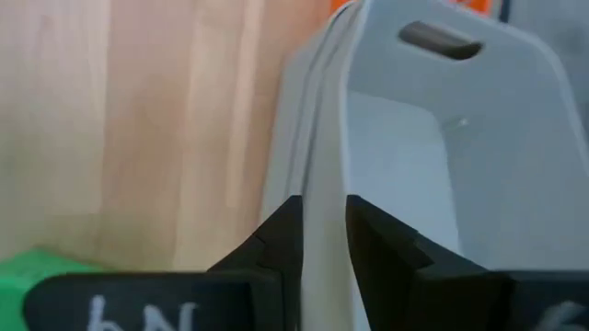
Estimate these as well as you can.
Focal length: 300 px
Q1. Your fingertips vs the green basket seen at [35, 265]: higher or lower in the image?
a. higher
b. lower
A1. a

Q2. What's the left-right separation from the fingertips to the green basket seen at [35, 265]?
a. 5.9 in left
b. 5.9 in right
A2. a

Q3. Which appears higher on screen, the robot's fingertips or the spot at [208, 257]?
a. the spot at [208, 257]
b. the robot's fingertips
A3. b

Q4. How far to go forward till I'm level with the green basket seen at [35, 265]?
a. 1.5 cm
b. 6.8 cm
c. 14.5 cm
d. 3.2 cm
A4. d

